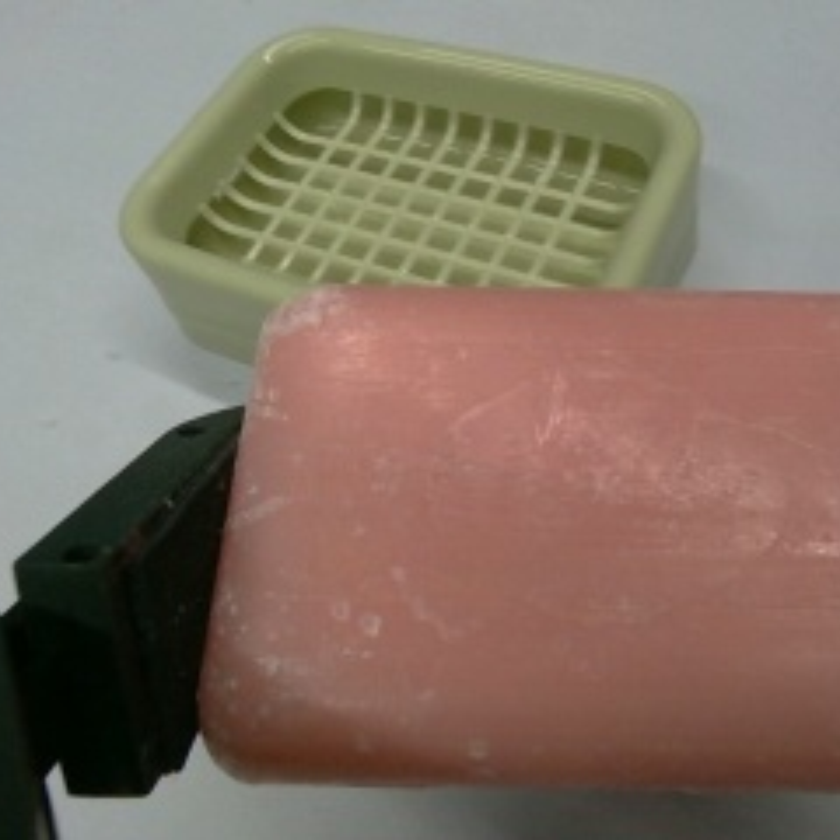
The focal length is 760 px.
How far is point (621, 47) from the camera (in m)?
0.23
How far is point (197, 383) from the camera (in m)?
0.19
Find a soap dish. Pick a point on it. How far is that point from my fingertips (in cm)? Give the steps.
Where the fingertips would meet: pixel (576, 463), depth ≈ 11.2 cm
Soap dish: pixel (414, 166), depth ≈ 19.3 cm
Forward = object depth - fingertip depth = 19.3 - 11.2 = 8.1 cm
Right of the fingertips ≈ -3.5 cm
Down from the fingertips ≈ -7.1 cm
Total distance = √(forward² + right² + down²) = √(8.1² + (-3.5)² + (-7.1)²) = 11.3 cm
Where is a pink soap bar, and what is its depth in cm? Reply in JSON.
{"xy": [600, 526], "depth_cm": 7.0}
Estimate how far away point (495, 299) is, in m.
0.08
